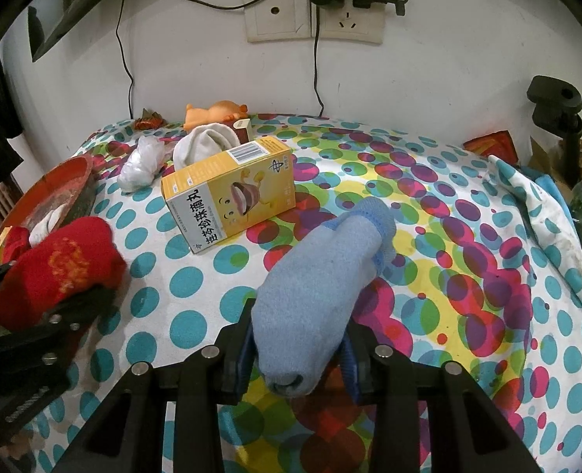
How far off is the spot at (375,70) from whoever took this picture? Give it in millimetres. In camera coordinates, the spot at (375,70) has a depth of 228 millimetres.
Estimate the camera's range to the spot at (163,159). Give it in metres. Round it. The depth of the spot at (163,159) is 0.22 metres.
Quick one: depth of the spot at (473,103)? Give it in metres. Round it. In this image, the depth of the spot at (473,103) is roughly 0.20 metres.
